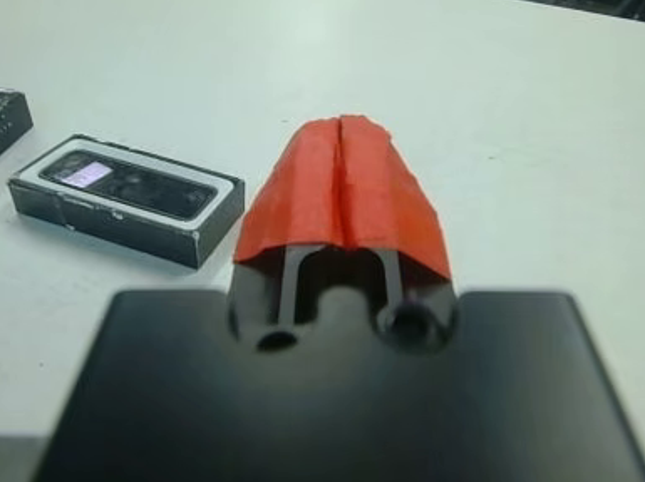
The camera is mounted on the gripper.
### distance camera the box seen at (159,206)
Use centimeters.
approximately 24.2 centimeters

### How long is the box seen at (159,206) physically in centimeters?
approximately 11.1 centimeters

